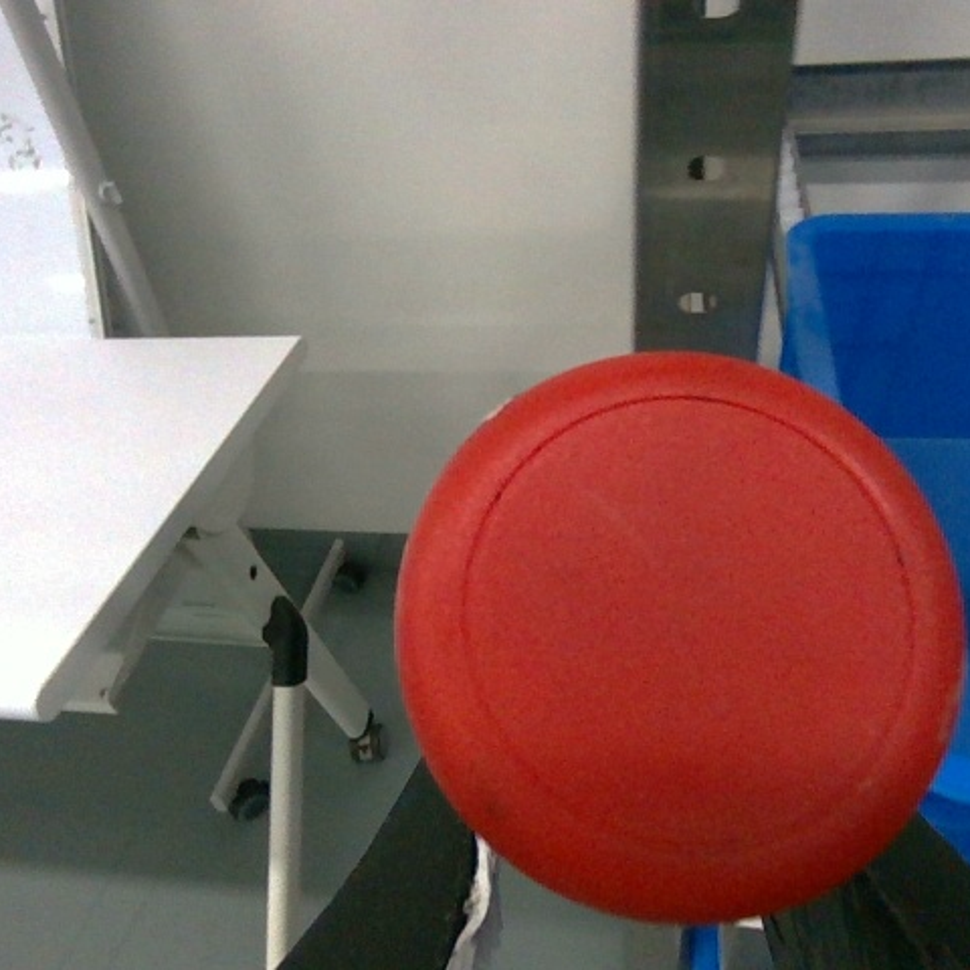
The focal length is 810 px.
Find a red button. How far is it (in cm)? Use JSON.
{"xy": [682, 637], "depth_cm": 6.1}
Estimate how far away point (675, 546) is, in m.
0.062
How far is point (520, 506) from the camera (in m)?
0.063
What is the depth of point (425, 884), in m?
0.066
